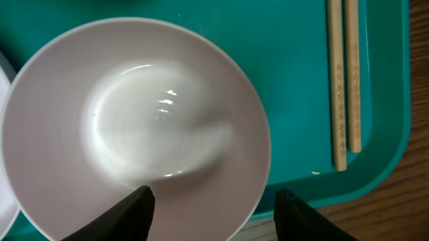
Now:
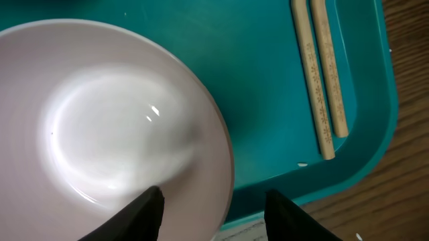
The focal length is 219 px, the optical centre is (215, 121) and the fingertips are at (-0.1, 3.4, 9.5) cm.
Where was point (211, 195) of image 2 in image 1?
[237, 189]
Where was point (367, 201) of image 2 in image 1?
[367, 213]
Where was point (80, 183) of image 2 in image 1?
[112, 163]
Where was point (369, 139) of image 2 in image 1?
[379, 157]
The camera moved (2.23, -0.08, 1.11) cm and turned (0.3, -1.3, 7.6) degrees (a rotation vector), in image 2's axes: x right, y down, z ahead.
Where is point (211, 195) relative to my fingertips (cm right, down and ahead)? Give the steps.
Match in image 1: (237, 189)
Lens distortion: small
With the camera's turn undone = (237, 189) rotated by (-0.3, 1.3, -7.6) degrees = (251, 187)
Shift in x = 251 − 211 = 40 px
Pixels from centre = 251 − 215 = 36 px
Depth = (focal length × move right − pixels from centre × move ahead) ÷ shift = (219 × 2.23 − 36 × 1.11) ÷ 40 = (488.37 − 39.96) ÷ 40 = 448.41 ÷ 40 = 11.2 cm
Right of the camera = (x − centre x) × depth ÷ focal length = (211 − 215) × 11.2 ÷ 219 = -0.2 cm
Down from the camera = (y − centre y) × depth ÷ focal length = (195 − 121) × 11.2 ÷ 219 = 3.8 cm
From the fingertips = (right, down, depth) − fingertips = (-0.2, 3.8, 11.2) − (-0.1, 3.4, 9.5) = (-0.1, 0.4, 1.7) cm
Between the fingers? maybe
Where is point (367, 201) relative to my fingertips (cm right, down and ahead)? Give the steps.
Match in image 1: (367, 213)
Lens distortion: small
With the camera's turn undone = (367, 213) rotated by (-0.3, 1.3, -7.6) degrees = (386, 194)
Shift in x = 386 − 367 = 19 px
Pixels from centre = 386 − 215 = 171 px
Depth = (focal length × move right − pixels from centre × move ahead) ÷ shift = (219 × 2.23 − 171 × 1.11) ÷ 19 = (488.37 − 189.81) ÷ 19 = 298.56 ÷ 19 = 15.7 cm
Right of the camera ≈ 11.1 cm
Down from the camera ≈ 5.8 cm
From the fingertips = (right, down, depth) − fingertips = (11.1, 5.8, 15.7) − (-0.1, 3.4, 9.5) = (11.2, 2.4, 6.2) cm
Between the fingers? no
